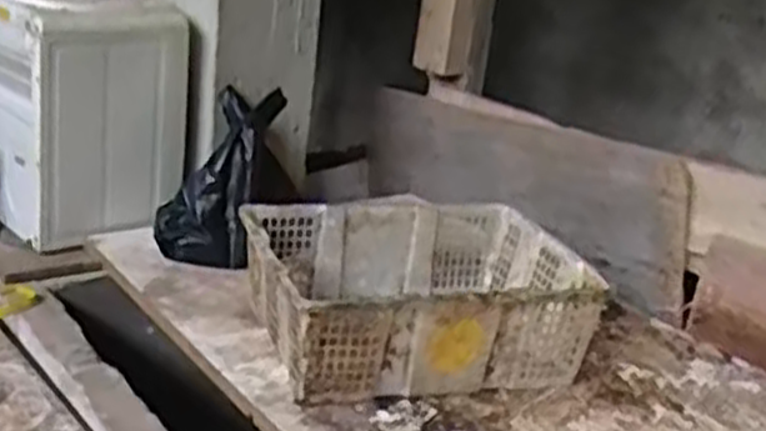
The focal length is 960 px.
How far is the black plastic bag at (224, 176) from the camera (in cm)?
169.8
